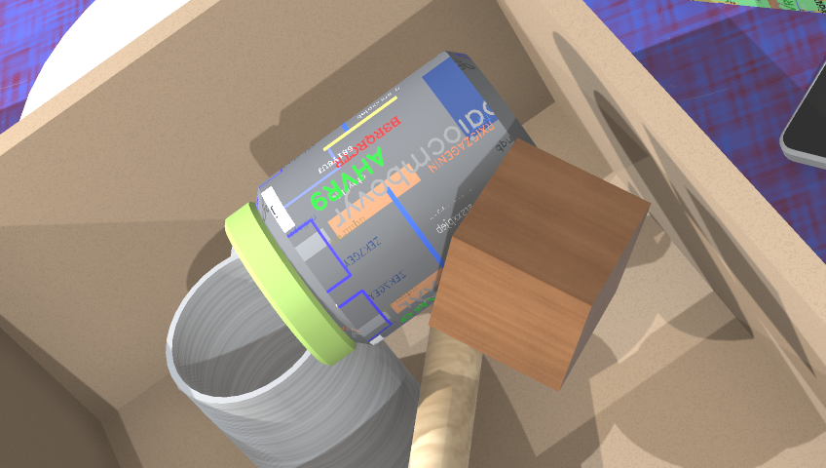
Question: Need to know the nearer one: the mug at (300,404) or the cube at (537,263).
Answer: The cube.

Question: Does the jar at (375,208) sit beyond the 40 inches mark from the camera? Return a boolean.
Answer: False

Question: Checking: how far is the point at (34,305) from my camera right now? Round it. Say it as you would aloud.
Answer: Thirty-five inches.

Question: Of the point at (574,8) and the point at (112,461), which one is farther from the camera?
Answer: The point at (112,461).

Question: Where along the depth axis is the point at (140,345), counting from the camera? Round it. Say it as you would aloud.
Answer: Thirty-six inches.

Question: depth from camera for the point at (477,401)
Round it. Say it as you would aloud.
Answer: Thirty-three inches.

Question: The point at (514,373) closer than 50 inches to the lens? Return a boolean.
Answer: True

